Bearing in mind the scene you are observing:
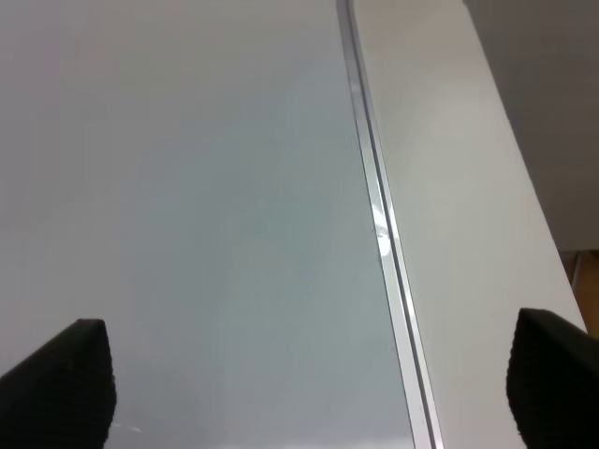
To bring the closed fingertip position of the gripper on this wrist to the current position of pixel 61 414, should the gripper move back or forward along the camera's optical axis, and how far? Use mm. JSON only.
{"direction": "back", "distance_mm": 25}

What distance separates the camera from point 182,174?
1.430ft

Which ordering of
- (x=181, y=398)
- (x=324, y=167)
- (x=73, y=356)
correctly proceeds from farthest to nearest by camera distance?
(x=324, y=167) > (x=181, y=398) > (x=73, y=356)

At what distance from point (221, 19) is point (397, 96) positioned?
0.606 ft

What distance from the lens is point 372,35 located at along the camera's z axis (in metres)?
0.602

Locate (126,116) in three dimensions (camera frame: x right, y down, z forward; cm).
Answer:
(-14.0, -8.7, 45.9)

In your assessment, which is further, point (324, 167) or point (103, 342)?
point (324, 167)

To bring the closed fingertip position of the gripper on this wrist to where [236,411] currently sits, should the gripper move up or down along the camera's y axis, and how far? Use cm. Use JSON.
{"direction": "down", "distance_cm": 8.3}

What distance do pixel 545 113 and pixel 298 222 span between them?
2.274 feet

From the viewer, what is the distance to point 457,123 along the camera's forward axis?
0.541 m

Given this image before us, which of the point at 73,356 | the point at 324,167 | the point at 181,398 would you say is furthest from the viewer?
the point at 324,167

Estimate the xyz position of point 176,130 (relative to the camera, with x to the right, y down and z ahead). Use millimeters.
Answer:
(-101, -76, 460)

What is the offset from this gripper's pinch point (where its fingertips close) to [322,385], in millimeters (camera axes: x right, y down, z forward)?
(11, 73, 248)

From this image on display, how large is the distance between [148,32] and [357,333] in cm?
33.4

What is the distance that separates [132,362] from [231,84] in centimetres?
25.9

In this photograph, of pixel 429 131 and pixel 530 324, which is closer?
pixel 530 324

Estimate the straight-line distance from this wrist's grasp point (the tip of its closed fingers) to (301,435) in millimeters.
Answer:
247

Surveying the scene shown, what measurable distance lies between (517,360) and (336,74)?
17.48 inches

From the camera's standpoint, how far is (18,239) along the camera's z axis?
0.382 m

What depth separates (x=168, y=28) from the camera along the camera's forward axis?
531 millimetres

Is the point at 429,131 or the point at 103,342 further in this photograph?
the point at 429,131

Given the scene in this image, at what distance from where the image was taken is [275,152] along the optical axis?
46.6 cm

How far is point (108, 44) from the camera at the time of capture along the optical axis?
505 mm

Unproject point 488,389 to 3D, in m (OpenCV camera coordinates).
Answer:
(0.126, 0.111, 0.388)

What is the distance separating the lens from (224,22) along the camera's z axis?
1.800 feet

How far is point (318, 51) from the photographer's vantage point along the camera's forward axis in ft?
1.786

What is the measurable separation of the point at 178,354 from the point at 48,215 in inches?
5.35
